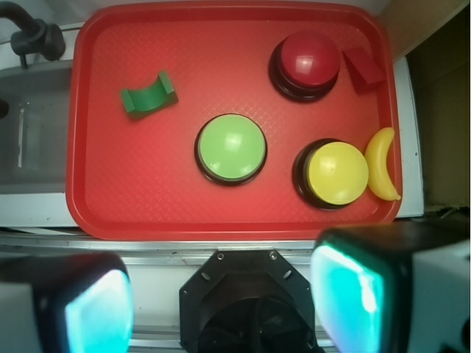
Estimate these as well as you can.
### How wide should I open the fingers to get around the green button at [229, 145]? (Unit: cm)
8.0cm or so.

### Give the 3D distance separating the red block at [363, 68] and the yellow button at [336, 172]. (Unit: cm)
Estimated: 14.3cm.

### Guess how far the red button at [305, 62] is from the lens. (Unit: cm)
Depth: 27.7cm.

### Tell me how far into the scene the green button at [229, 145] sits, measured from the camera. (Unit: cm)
Close to 27.2cm.

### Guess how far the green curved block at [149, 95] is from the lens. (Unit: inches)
11.9in or so.

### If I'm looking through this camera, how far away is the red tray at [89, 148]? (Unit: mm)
Approximately 304mm.

